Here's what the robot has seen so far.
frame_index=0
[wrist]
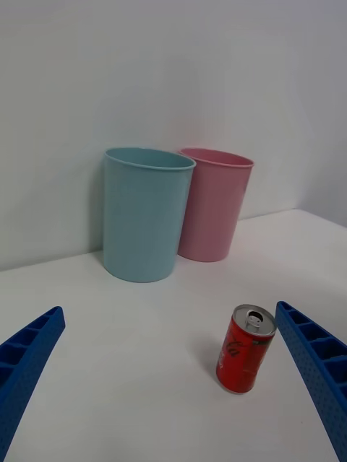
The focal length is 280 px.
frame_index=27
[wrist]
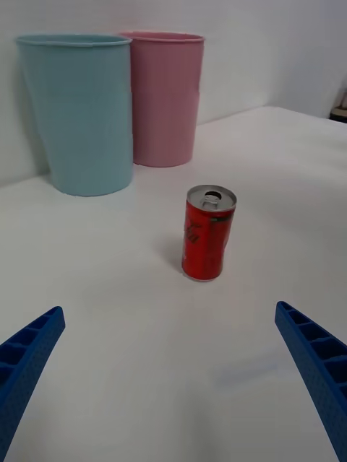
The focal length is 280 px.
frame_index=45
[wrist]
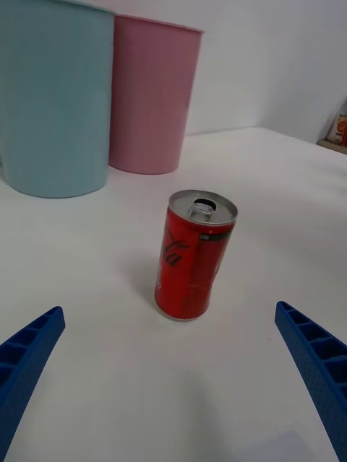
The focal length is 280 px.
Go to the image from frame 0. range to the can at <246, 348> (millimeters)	320
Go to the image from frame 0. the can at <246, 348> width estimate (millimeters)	48
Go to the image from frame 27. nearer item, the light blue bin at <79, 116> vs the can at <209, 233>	can
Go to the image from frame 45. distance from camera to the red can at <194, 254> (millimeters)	205
